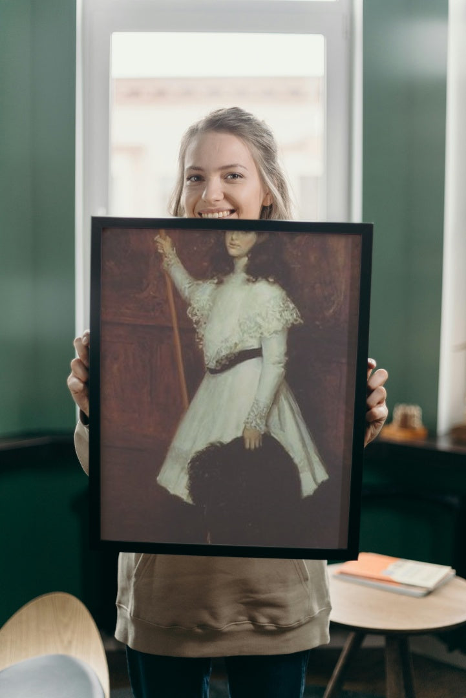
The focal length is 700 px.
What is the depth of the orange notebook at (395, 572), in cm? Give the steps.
Opposite edges: (339, 565), (445, 583)
Physical size ≈ 30.4 cm
Apparent size = √((445 - 339)² + (583 - 565)²) = 108 px
Depth = focal length · physical size / apparent size = 700 · 30.4 / 108 = 197.0 cm
